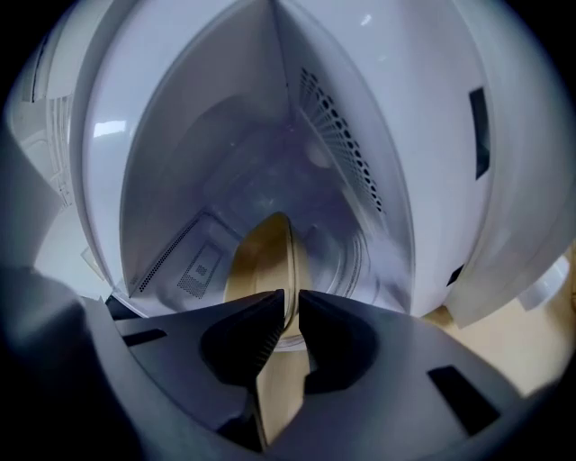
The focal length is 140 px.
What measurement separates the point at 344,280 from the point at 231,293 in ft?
0.522

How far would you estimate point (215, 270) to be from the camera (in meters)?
0.311

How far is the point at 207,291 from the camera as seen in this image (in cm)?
26.4

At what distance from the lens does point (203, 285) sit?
265mm

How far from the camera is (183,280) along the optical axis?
231mm

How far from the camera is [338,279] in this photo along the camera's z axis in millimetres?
164

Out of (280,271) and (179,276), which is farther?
(179,276)

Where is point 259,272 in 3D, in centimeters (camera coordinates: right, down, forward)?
(-4.6, 6.9, 20.2)

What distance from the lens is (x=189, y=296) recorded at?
22.2 cm

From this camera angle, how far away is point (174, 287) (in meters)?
0.202

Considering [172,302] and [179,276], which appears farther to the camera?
[179,276]

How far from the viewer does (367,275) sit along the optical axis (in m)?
0.145

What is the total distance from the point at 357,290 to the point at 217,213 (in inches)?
14.71

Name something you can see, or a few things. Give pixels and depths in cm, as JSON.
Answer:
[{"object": "round turntable", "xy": [361, 262], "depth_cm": 15.9}]

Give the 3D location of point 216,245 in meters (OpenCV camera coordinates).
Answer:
(-0.202, 0.049, 0.350)

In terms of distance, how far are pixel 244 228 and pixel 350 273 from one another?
0.312m

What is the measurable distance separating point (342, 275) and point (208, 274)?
0.972 ft
